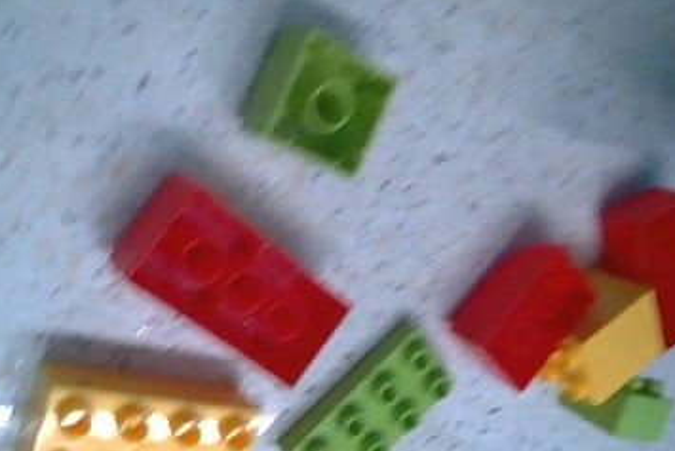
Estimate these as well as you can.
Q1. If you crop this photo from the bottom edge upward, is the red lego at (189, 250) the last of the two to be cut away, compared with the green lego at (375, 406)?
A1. Yes.

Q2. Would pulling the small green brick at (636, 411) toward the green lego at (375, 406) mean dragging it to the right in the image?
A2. No.

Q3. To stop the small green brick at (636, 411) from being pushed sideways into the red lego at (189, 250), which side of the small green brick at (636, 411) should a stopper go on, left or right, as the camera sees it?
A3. Left.

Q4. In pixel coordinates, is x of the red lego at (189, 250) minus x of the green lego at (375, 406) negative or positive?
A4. Negative.

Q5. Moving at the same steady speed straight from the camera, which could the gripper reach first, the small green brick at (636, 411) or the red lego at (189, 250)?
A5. The red lego.

